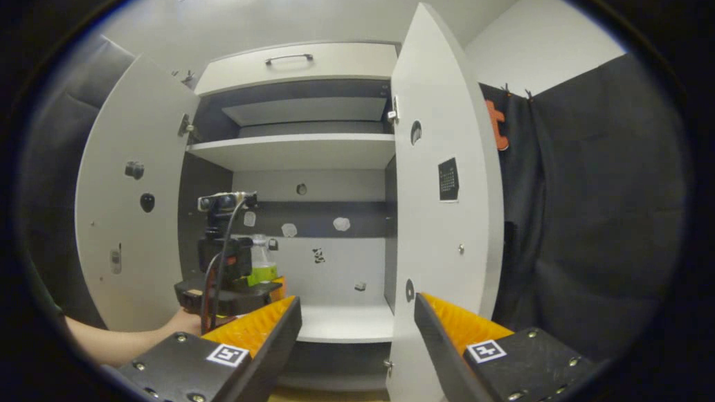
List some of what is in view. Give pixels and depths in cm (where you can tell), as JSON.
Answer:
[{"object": "bottle", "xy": [262, 263]}, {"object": "drawer", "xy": [298, 63], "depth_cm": 41.0}, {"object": "forearm", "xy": [113, 344]}]

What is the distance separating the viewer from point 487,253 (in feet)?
0.425

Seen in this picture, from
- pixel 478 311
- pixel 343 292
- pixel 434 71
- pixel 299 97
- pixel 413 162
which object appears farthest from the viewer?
pixel 343 292

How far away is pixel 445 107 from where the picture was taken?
188 mm

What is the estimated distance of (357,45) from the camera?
0.427 metres

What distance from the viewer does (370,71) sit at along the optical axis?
41.5 centimetres

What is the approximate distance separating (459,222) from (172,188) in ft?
1.643

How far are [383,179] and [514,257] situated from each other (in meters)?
0.706

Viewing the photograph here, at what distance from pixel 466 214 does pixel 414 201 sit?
137mm

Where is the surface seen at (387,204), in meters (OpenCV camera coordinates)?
(0.085, 0.011, 0.626)

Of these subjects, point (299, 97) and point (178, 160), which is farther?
point (299, 97)

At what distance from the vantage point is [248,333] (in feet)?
0.275

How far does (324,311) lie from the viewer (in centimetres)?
53.2

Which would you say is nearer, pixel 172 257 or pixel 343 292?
pixel 172 257

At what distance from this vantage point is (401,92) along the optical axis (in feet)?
1.128

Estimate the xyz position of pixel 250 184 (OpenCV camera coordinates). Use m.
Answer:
(-0.351, -0.064, 0.665)

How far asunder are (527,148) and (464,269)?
1027 mm

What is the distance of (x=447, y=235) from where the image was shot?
192 millimetres
